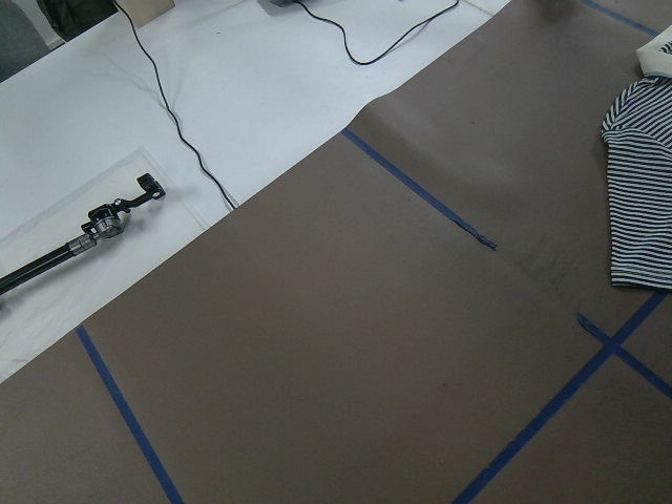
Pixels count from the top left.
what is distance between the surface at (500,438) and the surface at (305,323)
219 millimeters
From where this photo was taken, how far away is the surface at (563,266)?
511 millimeters
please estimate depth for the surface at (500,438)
442 millimeters
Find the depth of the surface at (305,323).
522 millimeters
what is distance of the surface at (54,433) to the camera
503 millimeters
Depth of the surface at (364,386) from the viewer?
481 millimeters
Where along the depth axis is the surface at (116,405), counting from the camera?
508 millimeters
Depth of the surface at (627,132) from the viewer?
574 millimeters
